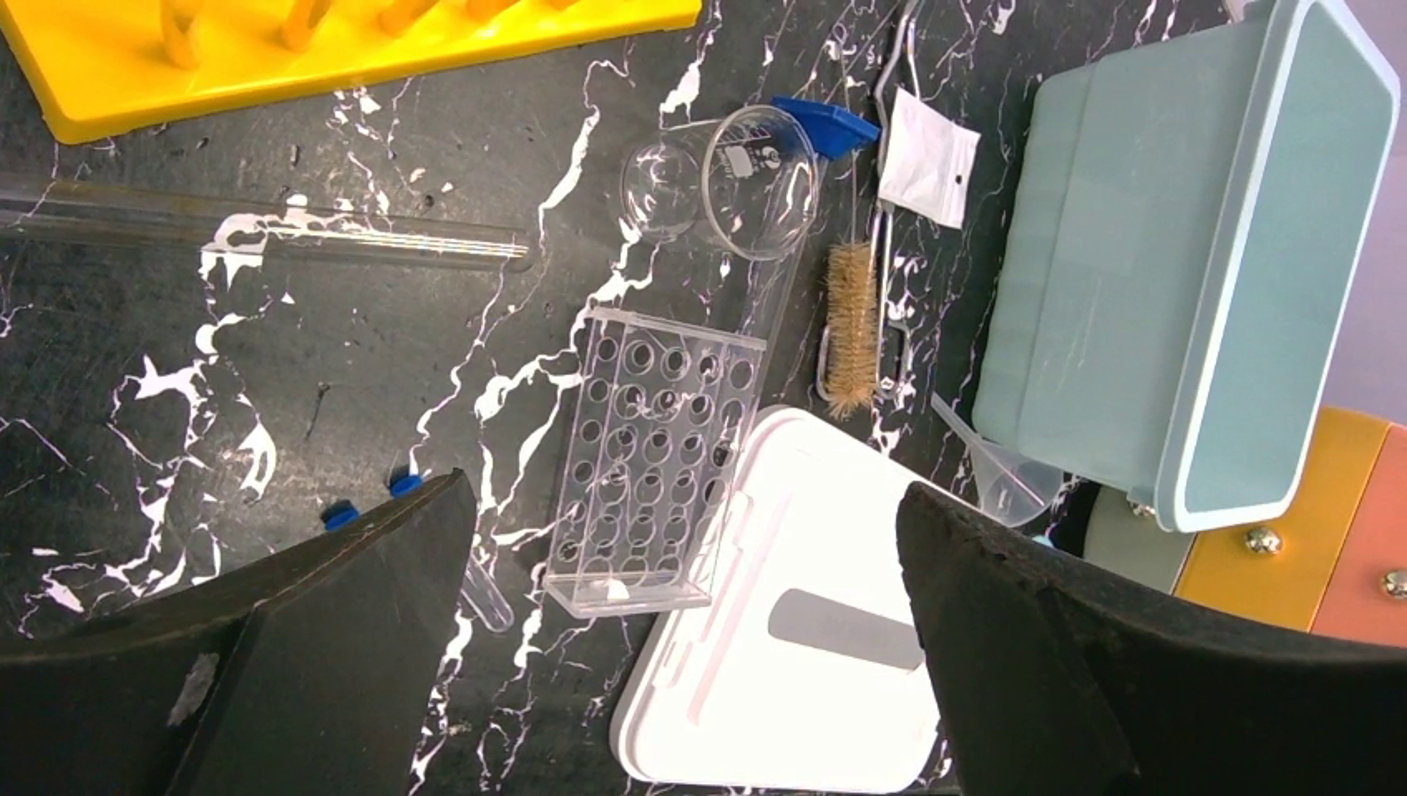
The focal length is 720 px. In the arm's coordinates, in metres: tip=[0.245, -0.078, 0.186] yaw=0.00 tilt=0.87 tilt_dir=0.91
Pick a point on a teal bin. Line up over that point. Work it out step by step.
Teal bin: at (1208, 145)
Spot straight below the gripper: (431, 371)
Offset right in the picture ≈ 0.368 m
Offset up in the picture ≈ 0.100 m
Picture right, in the arm's axes = (cos(yaw), sin(yaw)) = (cos(0.00), sin(0.00)) = (1.000, 0.000)
Picture up, in the arm's axes = (-sin(yaw), cos(yaw)) = (0.000, 1.000)
Move = offset right × picture right + offset up × picture up = 0.368 × (1.000, 0.000) + 0.100 × (0.000, 1.000) = (0.368, 0.100) m
Goal = tip + move = (0.245, -0.078) + (0.368, 0.100) = (0.613, 0.022) m
Distance to move = √(0.368² + 0.100²) = 0.381 m
Lined up already (within 0.02 m)? 0.381 ≥ 0.02, so no
